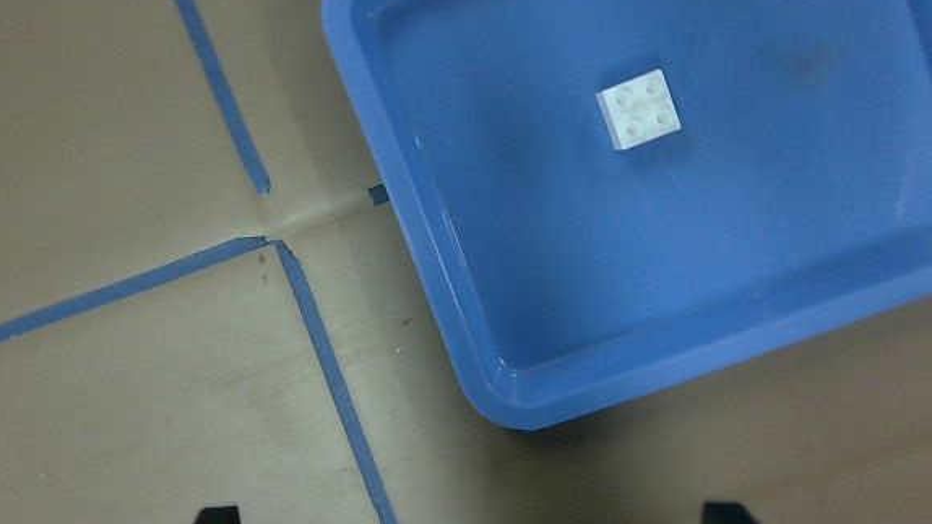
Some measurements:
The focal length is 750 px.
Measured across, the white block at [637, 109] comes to three centimetres.
